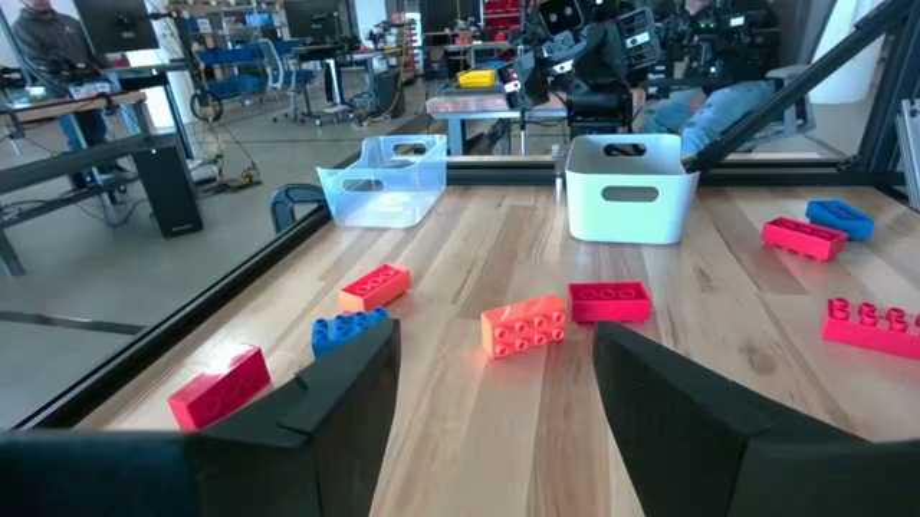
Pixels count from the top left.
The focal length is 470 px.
EE-frame delta to the red block at <219, 392>	0.176 meters to the left / 0.134 meters down / 0.166 meters forward
fingertips → the orange block at <522, 325>	0.251 meters
